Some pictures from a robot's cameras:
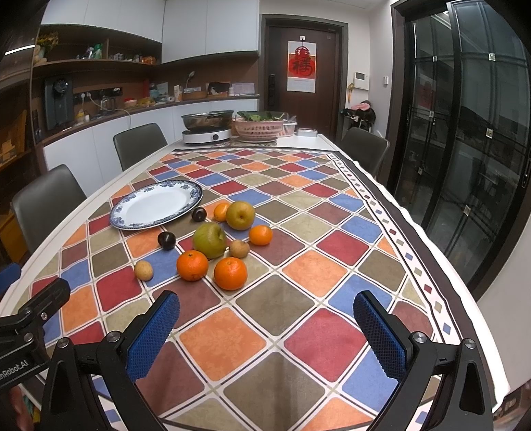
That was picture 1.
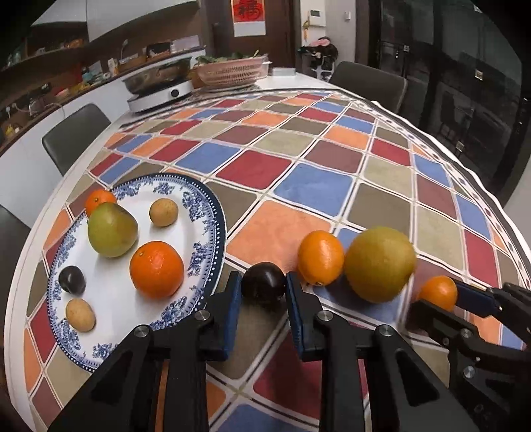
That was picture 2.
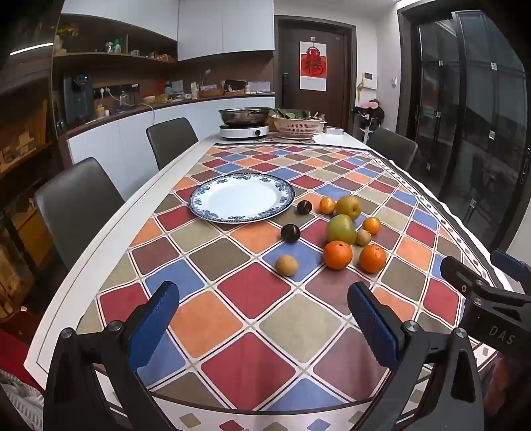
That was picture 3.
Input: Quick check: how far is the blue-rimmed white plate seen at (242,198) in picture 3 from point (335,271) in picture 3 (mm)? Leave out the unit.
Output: 245
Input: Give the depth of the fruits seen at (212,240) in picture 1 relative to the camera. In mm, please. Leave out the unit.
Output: 267
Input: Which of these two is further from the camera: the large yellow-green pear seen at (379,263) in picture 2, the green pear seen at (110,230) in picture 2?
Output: green pear
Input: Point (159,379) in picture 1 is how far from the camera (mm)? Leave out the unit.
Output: 135
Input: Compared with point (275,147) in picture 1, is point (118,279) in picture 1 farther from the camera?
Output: no
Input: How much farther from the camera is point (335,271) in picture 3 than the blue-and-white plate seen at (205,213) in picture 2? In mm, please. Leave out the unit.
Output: 92
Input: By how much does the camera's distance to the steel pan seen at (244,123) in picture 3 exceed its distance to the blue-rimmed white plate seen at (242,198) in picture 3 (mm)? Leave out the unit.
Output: 454
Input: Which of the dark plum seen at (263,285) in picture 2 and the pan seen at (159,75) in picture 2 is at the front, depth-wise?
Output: dark plum
